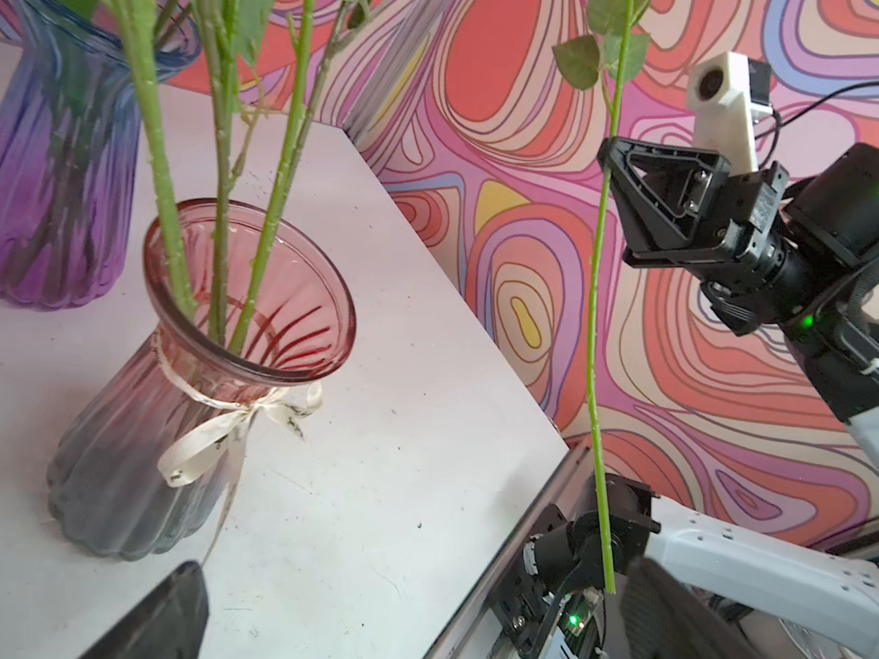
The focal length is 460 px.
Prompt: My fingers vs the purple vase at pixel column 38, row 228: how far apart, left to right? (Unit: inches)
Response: left by 9.9

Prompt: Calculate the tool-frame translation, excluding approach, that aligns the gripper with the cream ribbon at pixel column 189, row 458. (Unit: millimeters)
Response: left by 104 and down by 61

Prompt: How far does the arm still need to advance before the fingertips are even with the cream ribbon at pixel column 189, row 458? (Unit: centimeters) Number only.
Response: 10.8

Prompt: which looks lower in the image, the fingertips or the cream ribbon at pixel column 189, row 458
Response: the fingertips

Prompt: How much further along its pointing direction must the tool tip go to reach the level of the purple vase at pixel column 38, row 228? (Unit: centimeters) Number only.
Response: 24.6

